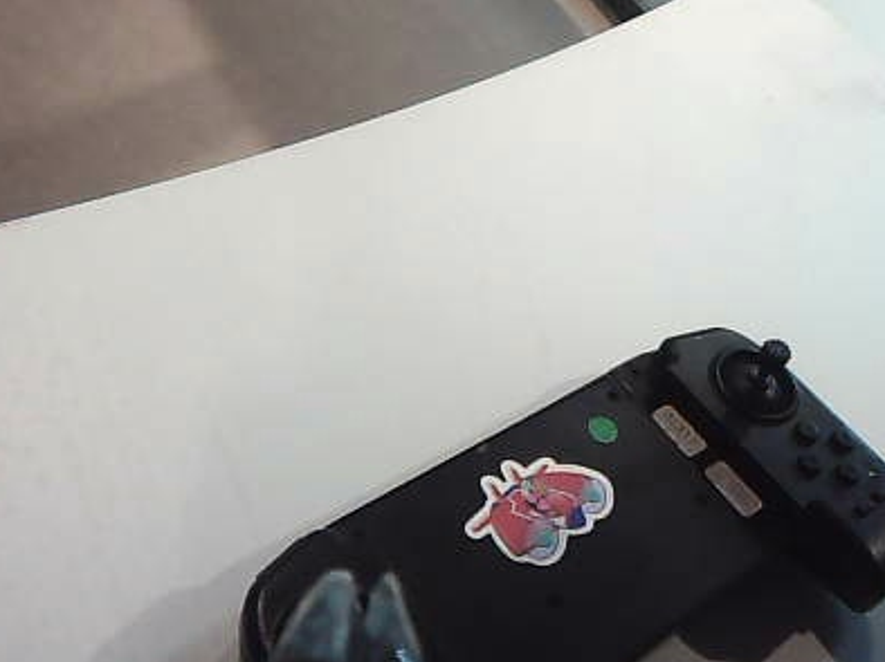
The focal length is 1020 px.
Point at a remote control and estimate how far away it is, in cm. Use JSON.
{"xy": [560, 544], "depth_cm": 31.1}
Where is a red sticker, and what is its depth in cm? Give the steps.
Position in the image: (544, 503)
Edges: (481, 488), (591, 528)
Size in the image = sqrt((591 - 481)^2 + (528 - 488)^2) = 117 px
Physical size ≈ 3.6 cm
Depth = focal length * physical size / size in the image = 1020 * 3.6 / 117 = 31.4 cm
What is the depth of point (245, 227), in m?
0.386
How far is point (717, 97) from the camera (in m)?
0.527
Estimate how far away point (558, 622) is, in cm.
29.4
